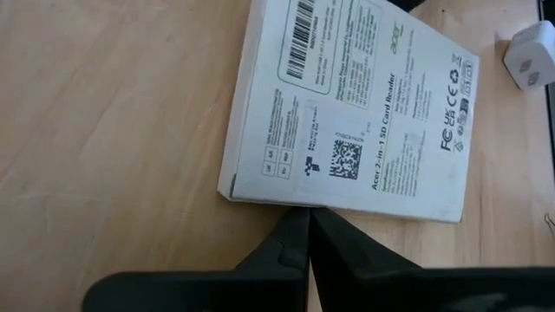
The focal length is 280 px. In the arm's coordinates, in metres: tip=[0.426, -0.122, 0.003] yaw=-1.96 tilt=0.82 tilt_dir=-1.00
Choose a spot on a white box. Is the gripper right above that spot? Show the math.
White box: pixel (349, 131)
Spot straight below the gripper: (305, 207)
Gap right in the image ≈ 0.000 m
Gap up in the image ≈ 0.023 m
Image right, in the arm's axes = (cos(yaw), sin(yaw)) = (cos(-1.96), sin(-1.96)) = (-0.379, -0.925)
Image up, in the arm's axes = (-sin(yaw), cos(yaw)) = (0.925, -0.379)
Move = gap right × image right + gap up × image up = 0.000 × (-0.379, -0.925) + 0.023 × (0.925, -0.379) = (0.021, -0.009) m
Target = tip + move = (0.426, -0.122) + (0.021, -0.009) = (0.447, -0.131) m
Distance to move = √(0.021² + (-0.009)²) = 0.023 m
Lined up (within 0.02 m)? 0.023 ≥ 0.02, so no
